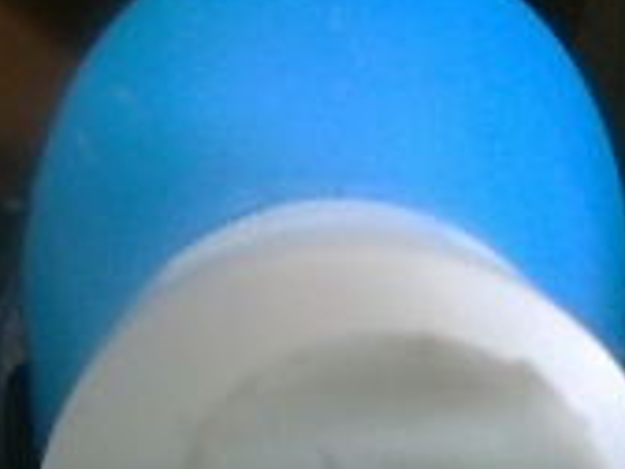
> Depth to the point at (x=321, y=150), please.
2.7 in
> Based on this photo, what's the distance between the point at (x=411, y=165) and the point at (x=239, y=124)?
0.6 in
> Need depth of the point at (x=321, y=169) from the camera.
2.7 in
> What's the depth of the point at (x=411, y=165) in this frame?
2.8 in
> distance from camera to the point at (x=340, y=98)?
2.8 in
> Can you tell how far the point at (x=239, y=124) is from the camera?
2.8 in
